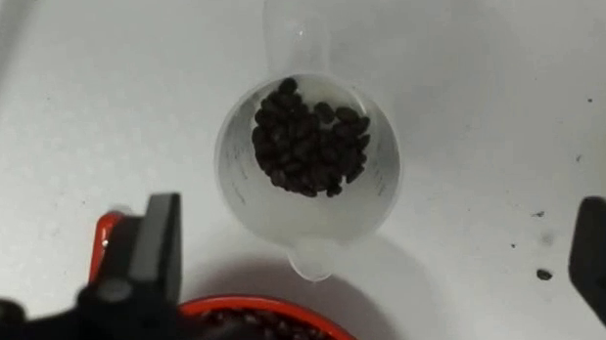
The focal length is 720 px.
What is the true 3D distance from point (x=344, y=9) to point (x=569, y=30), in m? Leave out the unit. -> 0.119
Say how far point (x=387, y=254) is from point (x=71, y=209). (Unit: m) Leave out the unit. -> 0.190
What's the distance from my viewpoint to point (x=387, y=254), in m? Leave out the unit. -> 0.427
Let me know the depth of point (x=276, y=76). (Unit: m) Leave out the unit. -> 0.396
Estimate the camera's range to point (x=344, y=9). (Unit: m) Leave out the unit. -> 0.391
